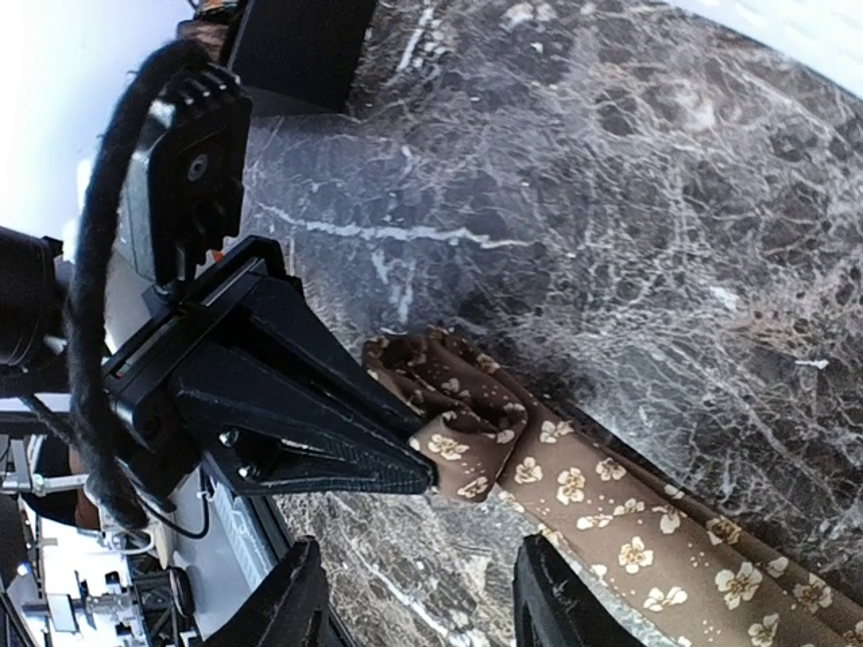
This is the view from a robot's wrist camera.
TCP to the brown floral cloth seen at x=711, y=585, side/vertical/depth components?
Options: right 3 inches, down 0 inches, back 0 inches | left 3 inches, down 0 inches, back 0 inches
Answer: right 3 inches, down 0 inches, back 0 inches
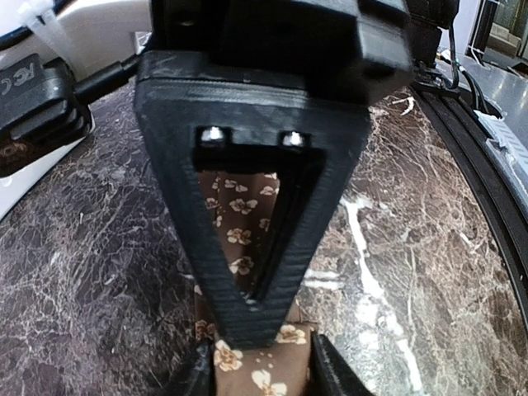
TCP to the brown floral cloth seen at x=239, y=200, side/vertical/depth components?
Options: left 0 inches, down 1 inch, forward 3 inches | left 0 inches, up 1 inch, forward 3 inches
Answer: left 0 inches, up 1 inch, forward 3 inches
